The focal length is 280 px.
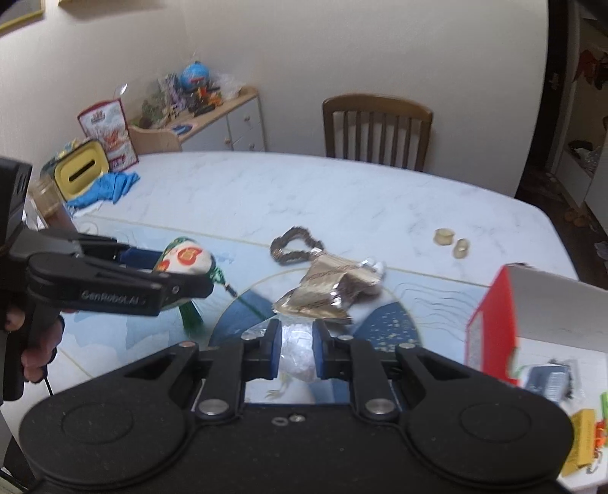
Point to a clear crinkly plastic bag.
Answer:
[298,357]

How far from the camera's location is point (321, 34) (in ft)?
2.907

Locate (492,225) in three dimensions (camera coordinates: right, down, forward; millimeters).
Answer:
(351, -61, 422)

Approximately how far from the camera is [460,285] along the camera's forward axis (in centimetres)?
34.2

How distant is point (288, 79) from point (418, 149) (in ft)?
2.082

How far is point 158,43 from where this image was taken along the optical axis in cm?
84.6

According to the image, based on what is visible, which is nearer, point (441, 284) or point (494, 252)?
point (441, 284)

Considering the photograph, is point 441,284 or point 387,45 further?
point 387,45

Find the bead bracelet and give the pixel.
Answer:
[293, 247]

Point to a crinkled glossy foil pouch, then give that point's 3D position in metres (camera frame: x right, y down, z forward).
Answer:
[327,292], at (0.031, 0.035, 0.297)

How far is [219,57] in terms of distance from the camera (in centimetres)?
105.1

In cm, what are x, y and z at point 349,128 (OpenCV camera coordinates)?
(22.2, -56.2, 111.3)

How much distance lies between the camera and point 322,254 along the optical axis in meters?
0.345

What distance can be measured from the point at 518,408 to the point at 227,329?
0.317 meters

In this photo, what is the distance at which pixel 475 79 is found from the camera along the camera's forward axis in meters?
0.805

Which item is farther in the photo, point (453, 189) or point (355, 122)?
point (355, 122)

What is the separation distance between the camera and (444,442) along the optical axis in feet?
0.136

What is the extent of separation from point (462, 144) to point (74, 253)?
1339 millimetres

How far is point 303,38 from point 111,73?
77.5 centimetres

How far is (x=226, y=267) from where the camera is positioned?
15.81 inches
